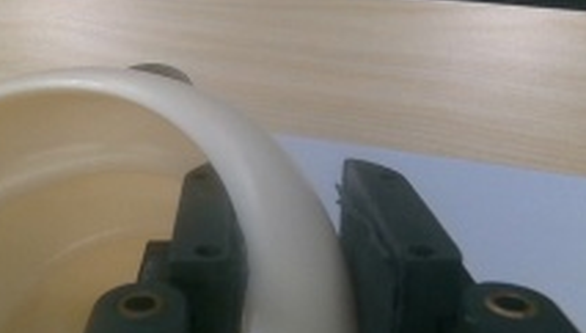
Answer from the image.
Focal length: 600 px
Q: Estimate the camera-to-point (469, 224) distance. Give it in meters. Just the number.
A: 0.194
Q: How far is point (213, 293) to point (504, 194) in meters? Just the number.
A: 0.147
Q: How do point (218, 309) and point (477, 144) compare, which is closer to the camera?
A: point (218, 309)
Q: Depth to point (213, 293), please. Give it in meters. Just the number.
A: 0.076
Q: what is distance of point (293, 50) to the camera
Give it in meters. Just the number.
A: 0.273
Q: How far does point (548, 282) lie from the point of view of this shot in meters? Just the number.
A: 0.182
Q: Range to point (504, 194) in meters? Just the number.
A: 0.200
